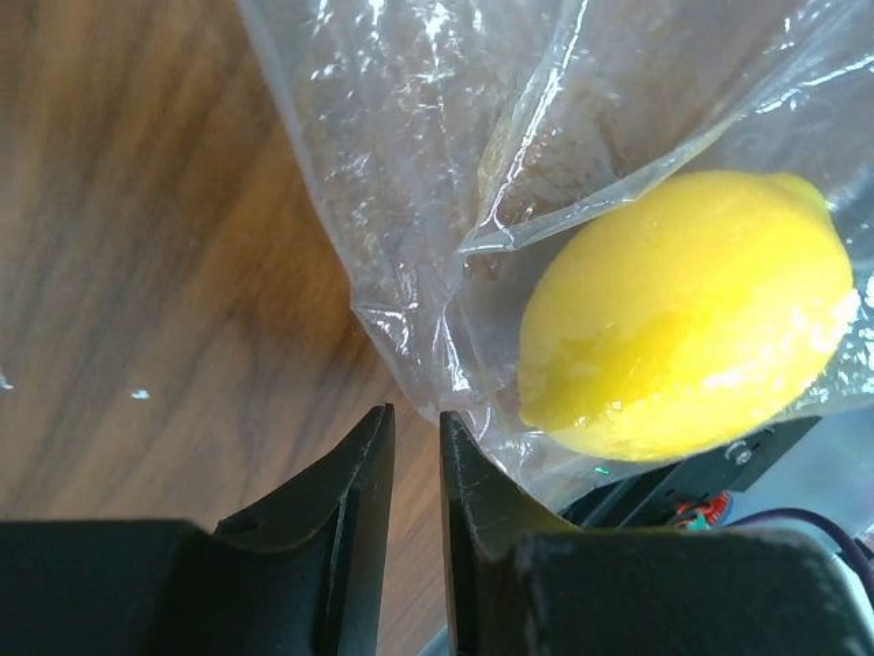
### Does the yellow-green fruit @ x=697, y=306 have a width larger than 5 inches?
no

